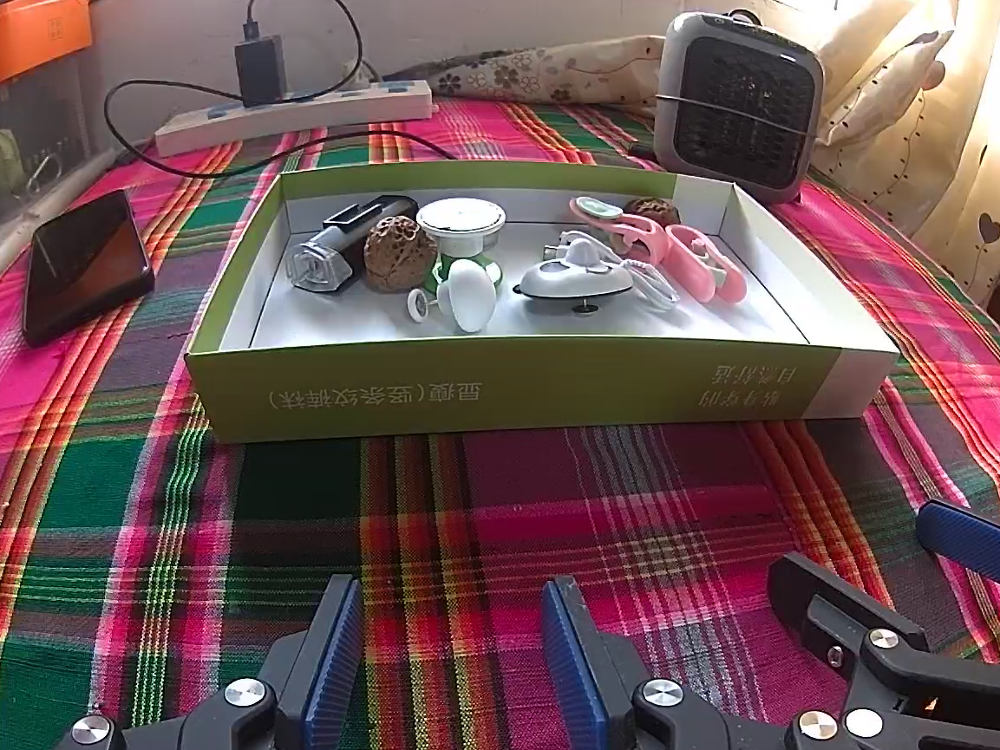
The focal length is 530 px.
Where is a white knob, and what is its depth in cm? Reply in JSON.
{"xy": [471, 295], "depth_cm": 17.8}
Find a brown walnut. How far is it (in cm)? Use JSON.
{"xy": [397, 253], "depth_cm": 19.1}
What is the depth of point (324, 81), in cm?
46.6
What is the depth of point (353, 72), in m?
0.381
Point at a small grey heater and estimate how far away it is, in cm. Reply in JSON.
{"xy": [738, 101], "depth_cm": 26.3}
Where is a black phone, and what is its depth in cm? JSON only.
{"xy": [83, 262], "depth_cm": 23.1}
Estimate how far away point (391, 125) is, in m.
0.388
